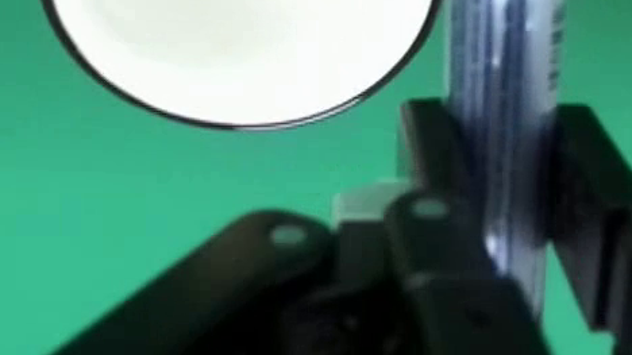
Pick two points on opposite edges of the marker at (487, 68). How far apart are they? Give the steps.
Physical size ≈ 1.7 cm
Edge pixels: (447, 67), (557, 71)
Size in pixels = sqrt((557 - 447)^2 + (71 - 67)^2) = 110 px
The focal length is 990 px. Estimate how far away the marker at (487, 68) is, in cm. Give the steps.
Distance = focal length * physical size / size in pixels = 990 * 1.7 / 110 = 15.3 cm
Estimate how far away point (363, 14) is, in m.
0.243
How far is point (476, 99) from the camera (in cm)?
15.5
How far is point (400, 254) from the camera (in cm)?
11.8
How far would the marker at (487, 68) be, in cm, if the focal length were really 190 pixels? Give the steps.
Distance = focal length * physical size / size in pixels = 190 * 1.7 / 110 = 2.9 cm
